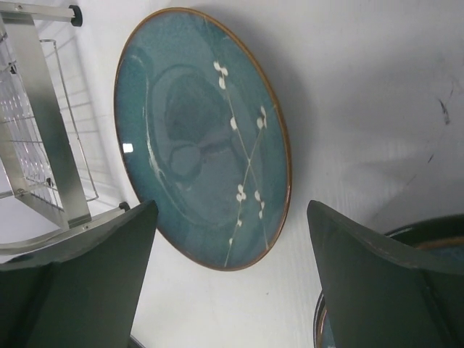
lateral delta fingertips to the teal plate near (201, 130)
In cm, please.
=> 2.6 cm to the left
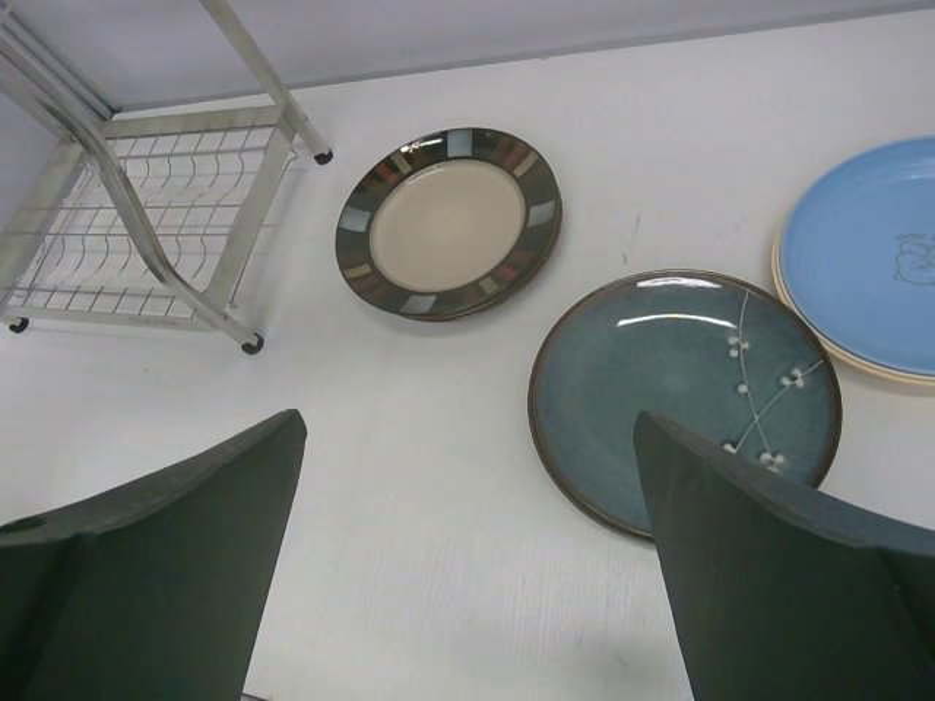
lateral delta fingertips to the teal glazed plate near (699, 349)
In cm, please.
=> 18.4 cm to the right
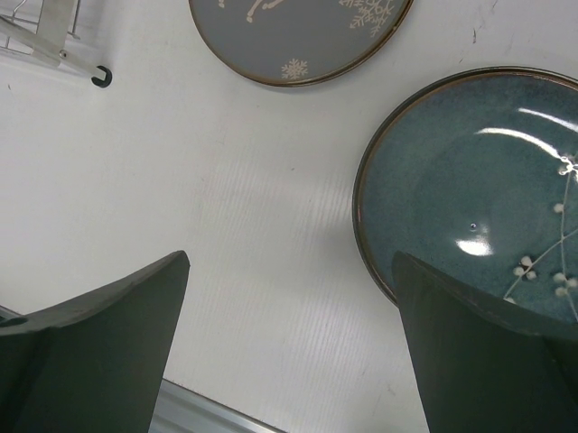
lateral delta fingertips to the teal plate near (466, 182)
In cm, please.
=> 15.1 cm to the right
